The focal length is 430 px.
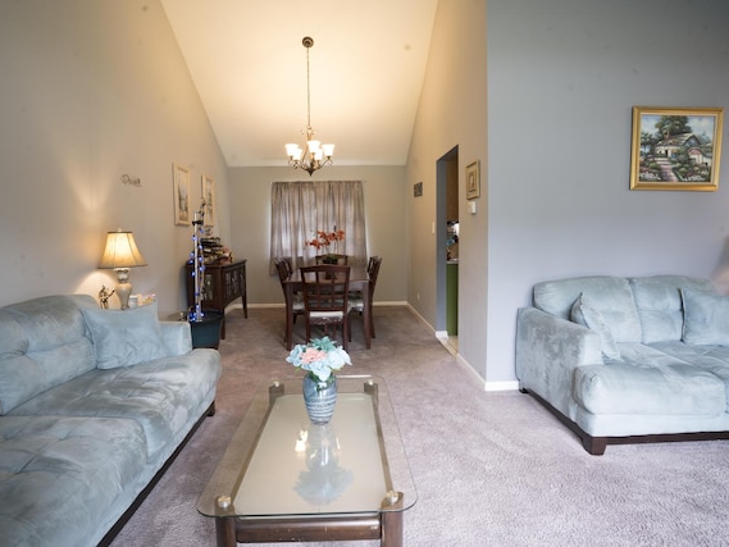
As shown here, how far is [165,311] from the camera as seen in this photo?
4465 millimetres

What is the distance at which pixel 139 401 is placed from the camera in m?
2.00

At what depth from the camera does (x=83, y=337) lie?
96.9 inches

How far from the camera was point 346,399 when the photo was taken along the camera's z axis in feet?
7.52

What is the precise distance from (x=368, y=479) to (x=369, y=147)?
5.87 metres

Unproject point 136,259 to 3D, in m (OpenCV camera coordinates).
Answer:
(-1.73, -0.11, 3.26)

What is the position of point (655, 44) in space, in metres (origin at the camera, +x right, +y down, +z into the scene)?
(2.16, -1.70, 3.19)

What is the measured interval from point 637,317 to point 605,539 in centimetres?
179

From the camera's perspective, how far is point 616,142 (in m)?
3.23

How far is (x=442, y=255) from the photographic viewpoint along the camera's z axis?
4908 millimetres

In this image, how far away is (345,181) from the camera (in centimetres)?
719

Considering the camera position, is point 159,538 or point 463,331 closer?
point 159,538

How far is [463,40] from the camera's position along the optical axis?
144 inches

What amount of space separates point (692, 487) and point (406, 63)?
4868mm

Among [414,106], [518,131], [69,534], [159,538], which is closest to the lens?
[69,534]

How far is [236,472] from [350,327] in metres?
3.62

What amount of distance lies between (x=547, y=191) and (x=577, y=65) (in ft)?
3.06

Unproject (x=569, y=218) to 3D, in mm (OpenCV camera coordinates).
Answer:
(1551, -417, 3256)

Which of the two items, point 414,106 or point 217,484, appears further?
point 414,106

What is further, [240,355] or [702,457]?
[240,355]

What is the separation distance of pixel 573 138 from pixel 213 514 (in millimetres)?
3278

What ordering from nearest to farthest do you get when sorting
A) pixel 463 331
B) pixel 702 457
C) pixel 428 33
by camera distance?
pixel 702 457 → pixel 463 331 → pixel 428 33

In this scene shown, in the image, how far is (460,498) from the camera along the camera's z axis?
1.94 metres
